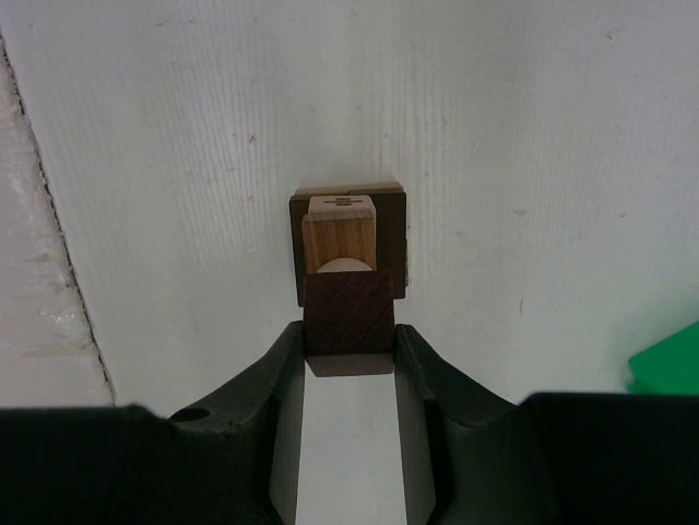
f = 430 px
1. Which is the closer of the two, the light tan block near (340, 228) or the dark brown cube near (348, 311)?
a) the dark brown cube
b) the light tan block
a
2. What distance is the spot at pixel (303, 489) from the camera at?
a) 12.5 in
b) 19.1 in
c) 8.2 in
a
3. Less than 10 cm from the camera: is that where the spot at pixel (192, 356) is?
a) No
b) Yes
a
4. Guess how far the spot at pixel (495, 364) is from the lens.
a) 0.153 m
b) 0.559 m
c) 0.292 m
c
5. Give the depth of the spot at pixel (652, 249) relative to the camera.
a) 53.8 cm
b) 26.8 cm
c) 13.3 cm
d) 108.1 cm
b
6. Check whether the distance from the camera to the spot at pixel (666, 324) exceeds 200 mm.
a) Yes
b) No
a
